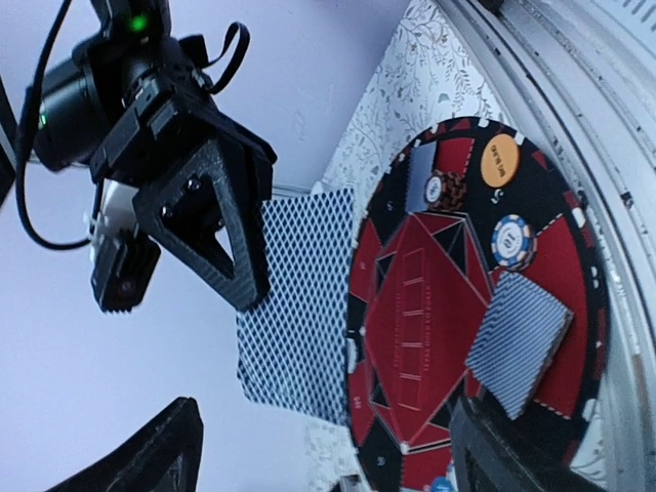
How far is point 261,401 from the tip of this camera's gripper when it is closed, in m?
0.065

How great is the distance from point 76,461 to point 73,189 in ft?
2.325

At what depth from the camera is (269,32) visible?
60.3 cm

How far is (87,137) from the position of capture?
18.5 cm

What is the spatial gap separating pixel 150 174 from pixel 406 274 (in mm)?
330

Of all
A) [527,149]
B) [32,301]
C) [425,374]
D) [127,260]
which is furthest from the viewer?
[32,301]

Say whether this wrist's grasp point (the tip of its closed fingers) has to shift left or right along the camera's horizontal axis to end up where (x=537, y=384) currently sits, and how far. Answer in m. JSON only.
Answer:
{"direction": "right", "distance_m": 0.143}

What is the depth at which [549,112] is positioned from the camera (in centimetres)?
22.8

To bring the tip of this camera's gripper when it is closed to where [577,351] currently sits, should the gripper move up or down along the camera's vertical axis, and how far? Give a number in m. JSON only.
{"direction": "down", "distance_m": 0.019}

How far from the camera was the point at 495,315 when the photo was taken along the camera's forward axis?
238 millimetres

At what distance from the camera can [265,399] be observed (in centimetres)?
14.5

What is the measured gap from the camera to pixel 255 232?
15.3 cm

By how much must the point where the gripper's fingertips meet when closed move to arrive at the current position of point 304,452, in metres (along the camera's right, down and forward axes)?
(-0.048, 0.436, 0.615)

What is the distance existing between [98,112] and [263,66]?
22.61 inches

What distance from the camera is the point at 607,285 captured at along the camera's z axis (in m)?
0.169

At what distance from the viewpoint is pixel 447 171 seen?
0.356 meters

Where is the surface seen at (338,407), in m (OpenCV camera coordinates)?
(0.005, 0.063, 0.123)

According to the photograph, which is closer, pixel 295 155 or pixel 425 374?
pixel 425 374

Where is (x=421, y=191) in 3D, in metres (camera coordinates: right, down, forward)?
(0.116, -0.061, 0.409)

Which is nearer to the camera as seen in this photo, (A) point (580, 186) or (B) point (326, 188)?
(A) point (580, 186)

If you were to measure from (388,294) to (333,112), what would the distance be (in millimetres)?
512

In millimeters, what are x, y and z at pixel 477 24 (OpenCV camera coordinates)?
(175, -251, 324)

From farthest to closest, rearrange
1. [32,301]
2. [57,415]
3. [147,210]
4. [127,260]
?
[32,301], [57,415], [127,260], [147,210]

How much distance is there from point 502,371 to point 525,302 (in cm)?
5.3

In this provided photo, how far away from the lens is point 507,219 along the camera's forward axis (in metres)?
0.248

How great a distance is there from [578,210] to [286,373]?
21.0 cm

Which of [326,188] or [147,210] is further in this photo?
[326,188]
